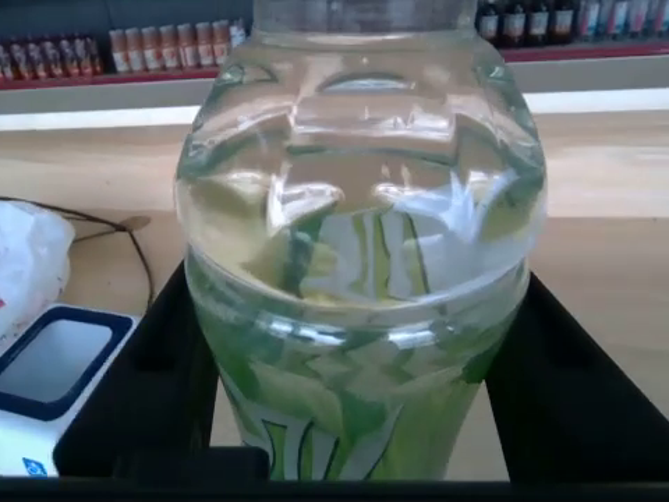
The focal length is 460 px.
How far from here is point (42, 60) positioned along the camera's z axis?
6.159ft

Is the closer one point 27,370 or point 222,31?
point 27,370

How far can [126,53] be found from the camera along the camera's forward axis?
194.4cm

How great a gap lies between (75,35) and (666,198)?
2.243 m

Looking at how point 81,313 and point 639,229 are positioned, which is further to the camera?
point 639,229

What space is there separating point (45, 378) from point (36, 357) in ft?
0.083

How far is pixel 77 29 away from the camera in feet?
6.495

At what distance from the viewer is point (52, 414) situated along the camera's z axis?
0.841 feet

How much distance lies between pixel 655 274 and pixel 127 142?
2.055ft

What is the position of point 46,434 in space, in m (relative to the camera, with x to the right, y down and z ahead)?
(-0.162, 0.103, 0.247)

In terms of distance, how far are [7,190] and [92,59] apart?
156.8 centimetres

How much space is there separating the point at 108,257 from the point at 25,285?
4.64 inches

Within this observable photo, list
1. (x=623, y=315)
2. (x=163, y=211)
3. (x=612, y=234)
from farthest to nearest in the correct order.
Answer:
(x=163, y=211) > (x=612, y=234) > (x=623, y=315)

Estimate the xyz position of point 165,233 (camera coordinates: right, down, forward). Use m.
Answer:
(-0.218, -0.023, 0.577)

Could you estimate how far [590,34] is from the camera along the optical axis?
64.91 inches

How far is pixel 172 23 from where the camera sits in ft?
6.521

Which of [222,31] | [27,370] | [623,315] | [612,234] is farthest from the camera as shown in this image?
[222,31]

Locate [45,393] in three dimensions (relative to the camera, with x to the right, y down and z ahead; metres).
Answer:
(-0.177, 0.088, 0.269)

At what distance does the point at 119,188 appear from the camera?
2.105ft

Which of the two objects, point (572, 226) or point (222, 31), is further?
point (222, 31)

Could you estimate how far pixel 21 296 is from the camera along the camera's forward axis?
16.19 inches

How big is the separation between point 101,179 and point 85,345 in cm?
40.8

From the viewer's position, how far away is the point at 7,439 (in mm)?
254
